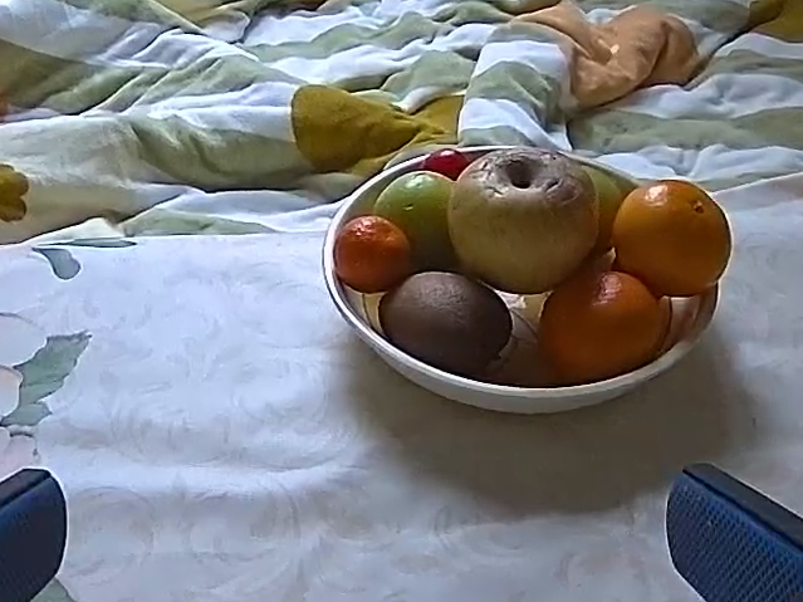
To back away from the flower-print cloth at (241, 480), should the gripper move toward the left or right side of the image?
right

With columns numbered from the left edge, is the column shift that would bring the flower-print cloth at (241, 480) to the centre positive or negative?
positive

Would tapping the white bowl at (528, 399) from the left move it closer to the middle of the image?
no

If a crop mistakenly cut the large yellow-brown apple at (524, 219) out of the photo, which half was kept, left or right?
left

